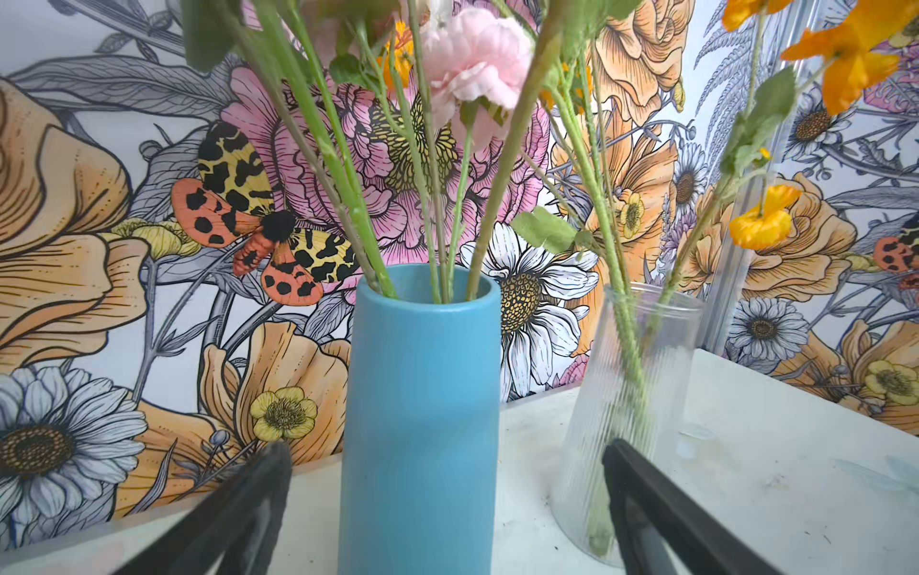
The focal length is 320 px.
What distance is the blue vase at <419, 468> from the robot's fingertips? Tell me briefly. Answer: The blue vase at <419, 468> lies roughly 5.9 centimetres from the fingertips.
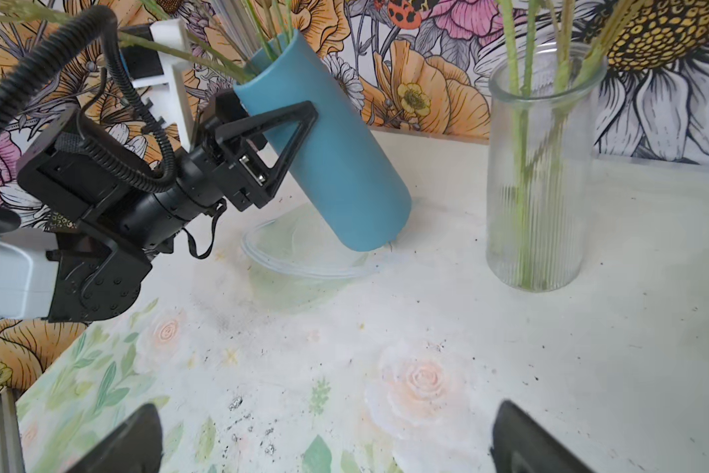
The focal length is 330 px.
What distance is the blue vase at <347, 178> from the robot's fingertips? Tell me briefly. Answer: The blue vase at <347, 178> lies roughly 24.6 centimetres from the fingertips.
